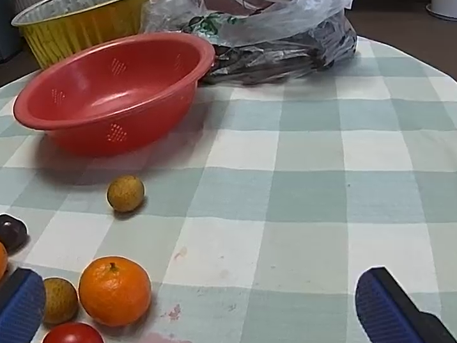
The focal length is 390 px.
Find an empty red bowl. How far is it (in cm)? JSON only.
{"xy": [114, 91], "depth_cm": 43.9}
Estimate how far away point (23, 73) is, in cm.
219.3
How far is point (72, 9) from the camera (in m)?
0.62
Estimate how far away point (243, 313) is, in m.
0.20
